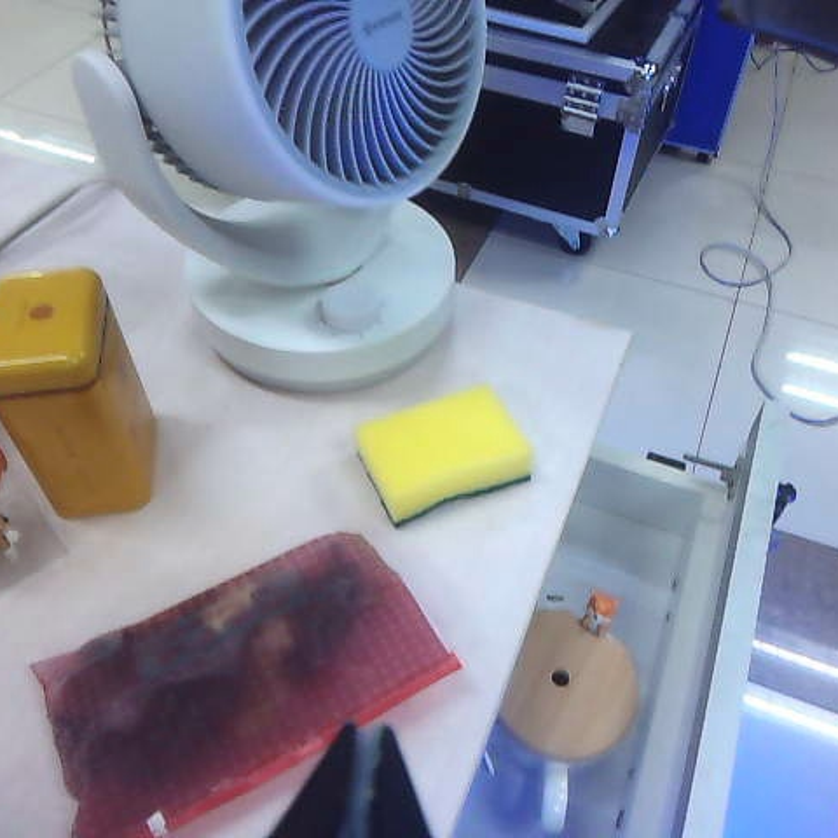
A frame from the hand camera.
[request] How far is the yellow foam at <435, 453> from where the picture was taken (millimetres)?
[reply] 515 millimetres.
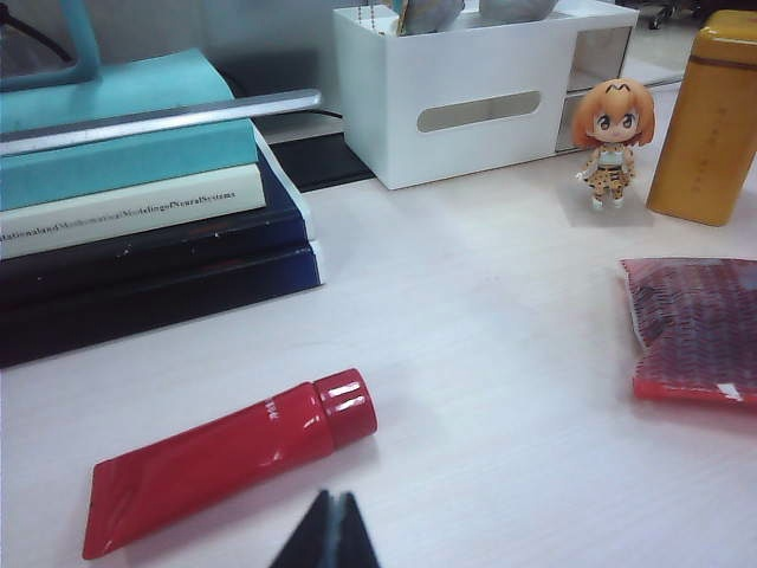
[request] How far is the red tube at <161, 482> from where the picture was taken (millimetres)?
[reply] 217 millimetres.
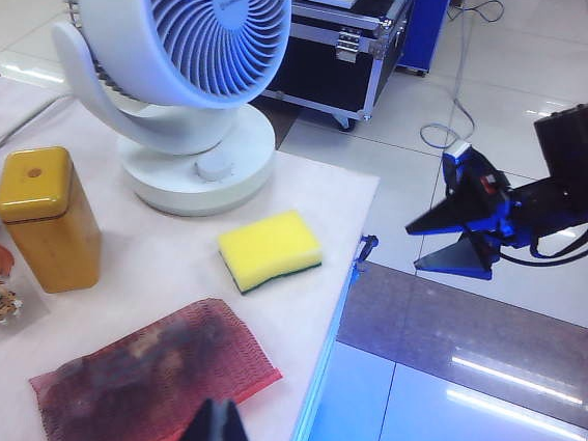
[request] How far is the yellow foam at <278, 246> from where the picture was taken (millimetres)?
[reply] 524 millimetres.
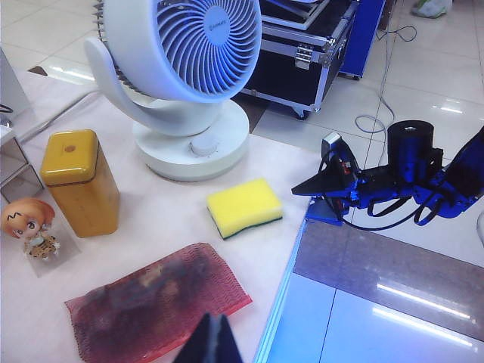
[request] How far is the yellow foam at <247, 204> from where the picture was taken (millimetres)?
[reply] 520 millimetres.
